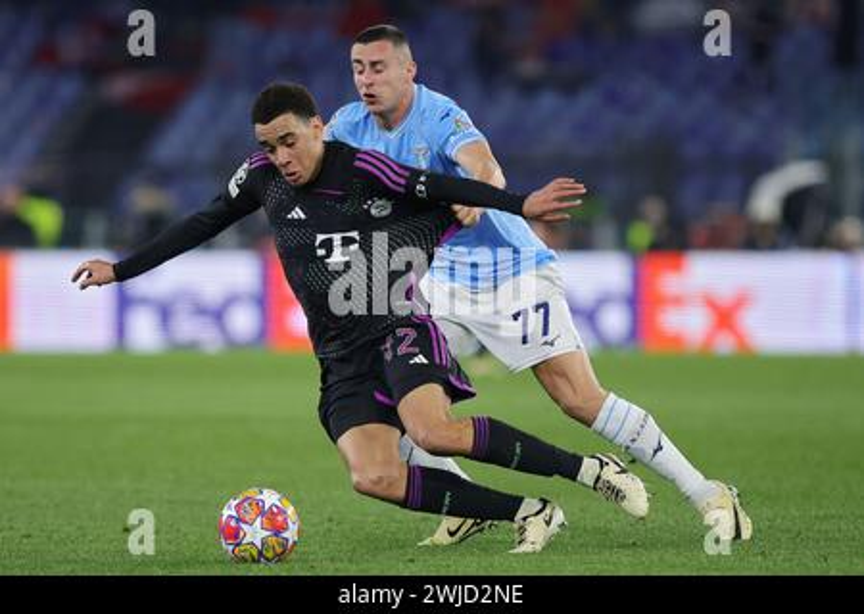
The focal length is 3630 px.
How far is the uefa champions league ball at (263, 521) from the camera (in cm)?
1393.0
